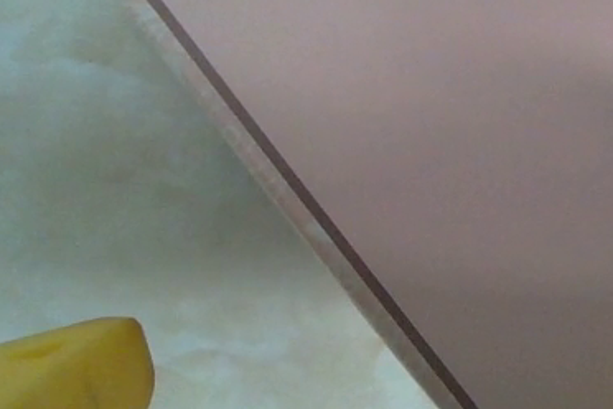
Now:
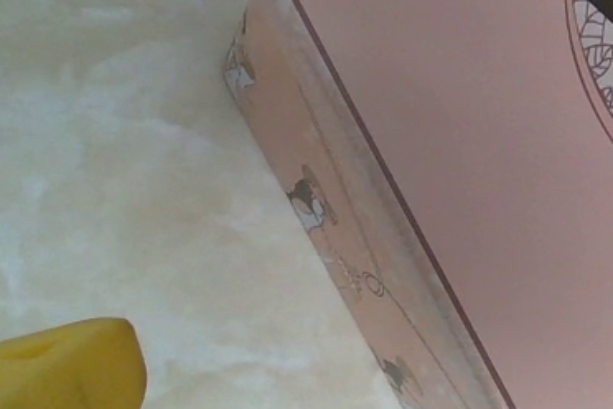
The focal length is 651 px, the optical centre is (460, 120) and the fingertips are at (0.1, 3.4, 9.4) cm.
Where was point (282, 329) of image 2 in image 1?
[246, 306]
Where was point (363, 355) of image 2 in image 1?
[357, 333]
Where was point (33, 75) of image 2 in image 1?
out of view
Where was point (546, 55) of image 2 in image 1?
out of view
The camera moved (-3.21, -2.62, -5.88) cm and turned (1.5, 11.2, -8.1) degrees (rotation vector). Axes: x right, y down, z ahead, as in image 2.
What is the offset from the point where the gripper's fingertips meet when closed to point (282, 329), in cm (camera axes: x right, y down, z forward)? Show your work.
In image 1: (246, 306)
Lens distortion: small
Without the rotation = (246, 306) rotated by (-1.5, -11.2, 8.1) degrees = (62, 298)
Parallax in x = 62 - 282 = -220 px
Pixels from centre = 62 - 460 = -398 px
Depth = (focal length * move right - pixels from centre * move ahead) / parallax = (651 * (-3.21) - (-398) * (-5.88)) / (-220) = (-2089.71 - 2340.24) / (-220) = -4429.95 / (-220) = 20.1 cm
Right of the camera = (x - centre x) * depth / focal length = (282 - 460) * 20.1 / 651 = -5.5 cm
Down from the camera = (y - centre y) * depth / focal length = (329 - 120) * 20.1 / 651 = 6.5 cm
Offset = (right, down, depth) - fingertips = (-5.5, 6.5, 20.1) - (0.1, 3.4, 9.4) = (-5.6, 3.1, 10.7) cm
Between the fingers? no
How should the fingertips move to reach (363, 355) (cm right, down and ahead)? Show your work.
In image 1: (357, 333)
Lens distortion: small
Without the rotation = (357, 333) rotated by (-1.5, -11.2, 8.1) degrees = (186, 338)
Parallax in x = 186 - 363 = -177 px
Pixels from centre = 186 - 460 = -274 px
Depth = (focal length * move right - pixels from centre * move ahead) / parallax = (651 * (-3.21) - (-274) * (-5.88)) / (-177) = (-2089.71 - 1611.12) / (-177) = -3700.83 / (-177) = 20.9 cm
Right of the camera = (x - centre x) * depth / focal length = (363 - 460) * 20.9 / 651 = -3.1 cm
Down from the camera = (y - centre y) * depth / focal length = (355 - 120) * 20.9 / 651 = 7.5 cm
Offset = (right, down, depth) - fingertips = (-3.1, 7.5, 20.9) - (0.1, 3.4, 9.4) = (-3.2, 4.1, 11.5) cm
Between the fingers? no
